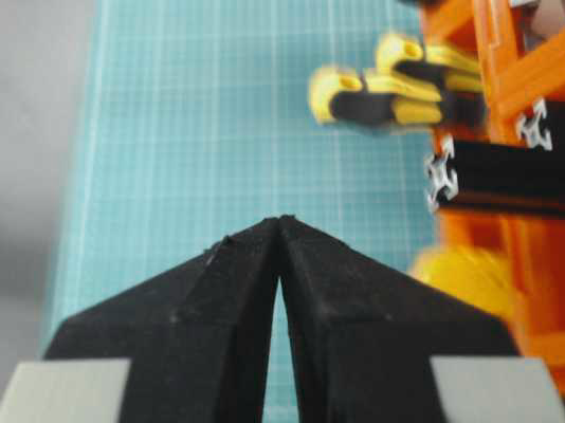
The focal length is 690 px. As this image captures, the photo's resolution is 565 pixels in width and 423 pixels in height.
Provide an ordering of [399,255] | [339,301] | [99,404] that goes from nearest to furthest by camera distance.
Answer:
[99,404], [339,301], [399,255]

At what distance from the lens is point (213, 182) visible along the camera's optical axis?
1.679 feet

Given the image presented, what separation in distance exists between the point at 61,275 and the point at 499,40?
347mm

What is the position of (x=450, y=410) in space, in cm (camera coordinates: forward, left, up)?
(7.4, -1.8, -2.1)

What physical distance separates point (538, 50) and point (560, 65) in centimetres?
1.3

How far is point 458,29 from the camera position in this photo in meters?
0.36

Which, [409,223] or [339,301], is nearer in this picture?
[339,301]

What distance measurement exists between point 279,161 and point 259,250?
39.7 cm

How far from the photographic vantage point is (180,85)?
0.54 meters

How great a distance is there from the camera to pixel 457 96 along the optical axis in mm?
352

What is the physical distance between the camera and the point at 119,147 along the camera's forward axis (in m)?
0.52

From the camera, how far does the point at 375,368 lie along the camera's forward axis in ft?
0.26

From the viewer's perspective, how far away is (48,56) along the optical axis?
564mm

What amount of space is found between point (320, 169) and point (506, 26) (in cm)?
24.9

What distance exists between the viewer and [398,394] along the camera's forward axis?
0.08 meters

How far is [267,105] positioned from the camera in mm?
533

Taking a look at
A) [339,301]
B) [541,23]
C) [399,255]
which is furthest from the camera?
[399,255]

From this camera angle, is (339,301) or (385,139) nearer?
(339,301)

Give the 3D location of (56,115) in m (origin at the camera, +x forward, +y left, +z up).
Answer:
(0.550, 0.182, 0.077)

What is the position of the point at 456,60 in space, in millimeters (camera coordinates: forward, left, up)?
(355, -89, 77)

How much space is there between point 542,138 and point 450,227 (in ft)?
0.32

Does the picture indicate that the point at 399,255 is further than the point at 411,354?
Yes

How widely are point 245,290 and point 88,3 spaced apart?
1.780 ft
